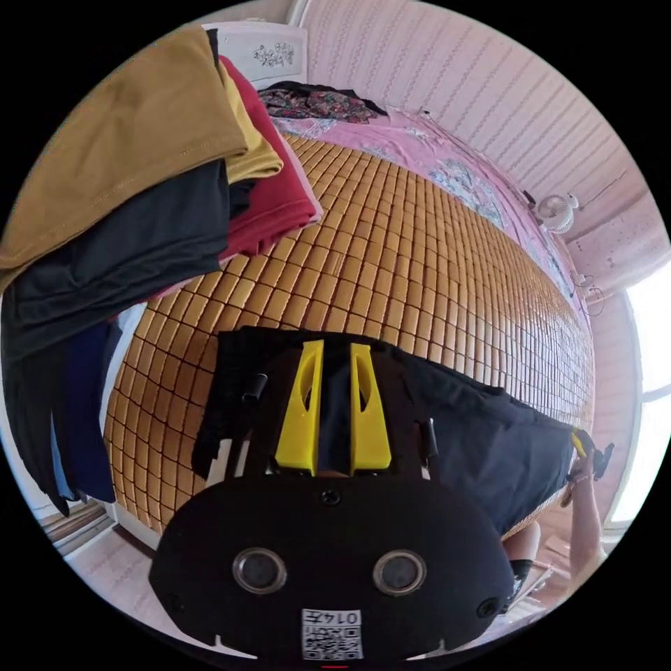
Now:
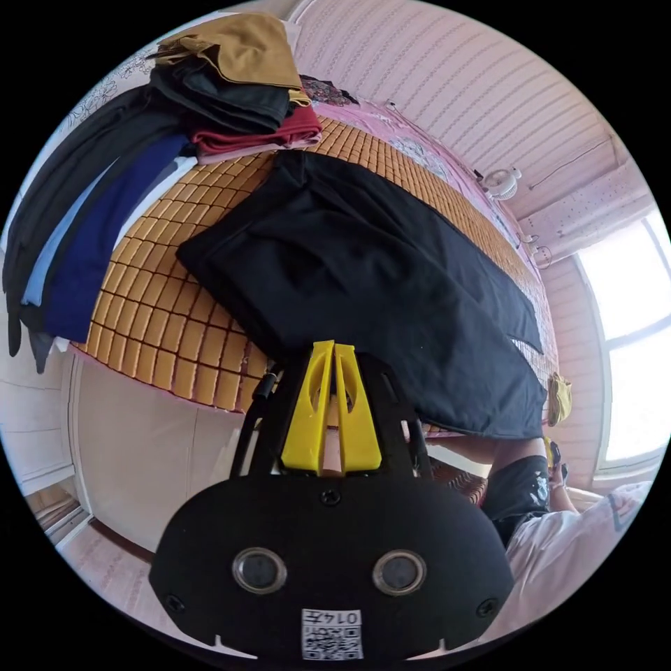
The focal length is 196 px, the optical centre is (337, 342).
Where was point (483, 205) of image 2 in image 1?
[539, 248]
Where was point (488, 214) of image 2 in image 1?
[543, 259]
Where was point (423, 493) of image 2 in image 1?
on the gripper
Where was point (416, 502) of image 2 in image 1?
on the gripper
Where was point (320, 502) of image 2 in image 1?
on the gripper
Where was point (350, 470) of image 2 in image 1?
on the gripper
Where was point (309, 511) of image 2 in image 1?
on the gripper
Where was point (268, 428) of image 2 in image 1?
on the gripper
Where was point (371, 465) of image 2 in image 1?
on the gripper
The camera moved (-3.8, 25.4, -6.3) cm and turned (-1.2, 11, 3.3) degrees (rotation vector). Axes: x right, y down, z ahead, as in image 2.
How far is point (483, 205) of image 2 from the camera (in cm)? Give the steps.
In image 1: (539, 248)
Lens distortion: too large to triangulate
Estimated depth: about 68.1 cm
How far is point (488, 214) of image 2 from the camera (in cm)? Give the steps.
In image 1: (543, 259)
Lens distortion: too large to triangulate
Estimated depth: about 66.5 cm
